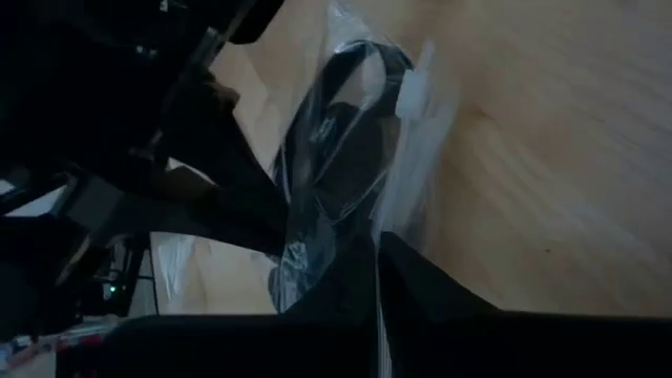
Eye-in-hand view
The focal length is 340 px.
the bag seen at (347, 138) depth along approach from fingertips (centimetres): 5.9
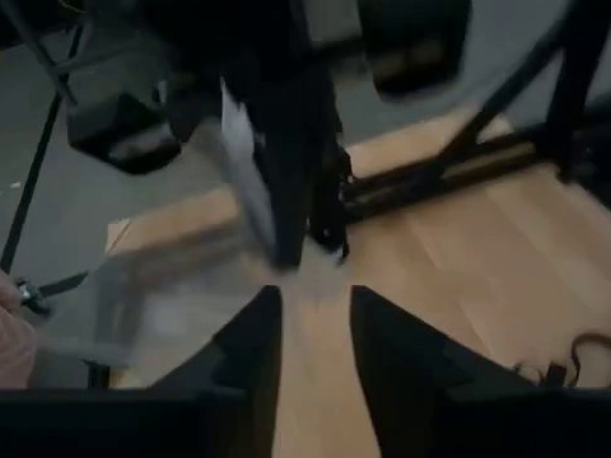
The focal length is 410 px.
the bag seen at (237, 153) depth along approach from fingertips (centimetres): 7.9
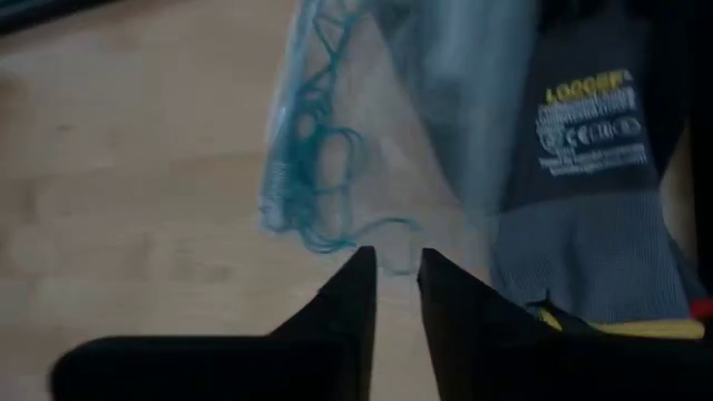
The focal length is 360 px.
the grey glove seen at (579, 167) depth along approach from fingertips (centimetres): 5.8
